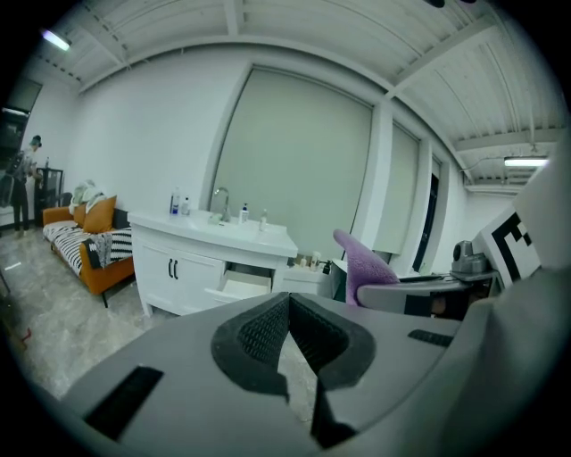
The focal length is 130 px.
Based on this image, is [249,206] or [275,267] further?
[249,206]

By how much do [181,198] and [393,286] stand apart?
1.330 meters

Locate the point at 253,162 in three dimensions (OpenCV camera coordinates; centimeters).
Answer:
(-31.2, -59.6, 116.0)

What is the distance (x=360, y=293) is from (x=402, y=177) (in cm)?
207.9

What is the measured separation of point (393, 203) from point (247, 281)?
1846 mm

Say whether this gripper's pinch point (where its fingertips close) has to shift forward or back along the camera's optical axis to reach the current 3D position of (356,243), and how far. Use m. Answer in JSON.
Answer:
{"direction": "forward", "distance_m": 0.042}

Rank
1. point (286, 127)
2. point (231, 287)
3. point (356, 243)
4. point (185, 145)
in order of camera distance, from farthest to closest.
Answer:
point (286, 127) > point (185, 145) > point (231, 287) > point (356, 243)

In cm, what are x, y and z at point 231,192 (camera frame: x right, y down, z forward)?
(-51.9, -32.3, 117.6)

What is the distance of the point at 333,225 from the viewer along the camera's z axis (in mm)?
1387

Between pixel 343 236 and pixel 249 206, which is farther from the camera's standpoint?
pixel 249 206

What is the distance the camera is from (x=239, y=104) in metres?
1.025

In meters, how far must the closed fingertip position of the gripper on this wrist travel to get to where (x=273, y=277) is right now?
0.645

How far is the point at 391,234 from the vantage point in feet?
4.973

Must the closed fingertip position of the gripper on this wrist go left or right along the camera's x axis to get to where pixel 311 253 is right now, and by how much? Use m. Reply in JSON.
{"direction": "right", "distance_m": 0.250}

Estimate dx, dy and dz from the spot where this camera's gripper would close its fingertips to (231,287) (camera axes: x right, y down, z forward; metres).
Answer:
(-0.302, 0.266, 0.533)

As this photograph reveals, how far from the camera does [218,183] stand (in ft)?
3.744

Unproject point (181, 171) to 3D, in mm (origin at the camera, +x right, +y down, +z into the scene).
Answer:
(-886, -464, 910)

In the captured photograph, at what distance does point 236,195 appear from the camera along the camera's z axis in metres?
1.189

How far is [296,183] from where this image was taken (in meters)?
1.253

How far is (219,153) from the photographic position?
3.533 feet

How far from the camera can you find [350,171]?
4.311 ft

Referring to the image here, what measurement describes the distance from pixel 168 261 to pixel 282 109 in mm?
1590

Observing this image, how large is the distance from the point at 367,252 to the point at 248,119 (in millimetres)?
1498

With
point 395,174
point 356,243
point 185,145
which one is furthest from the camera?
point 395,174

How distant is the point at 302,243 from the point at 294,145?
97.3 cm

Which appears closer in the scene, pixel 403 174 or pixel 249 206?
pixel 249 206

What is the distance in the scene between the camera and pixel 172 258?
595mm
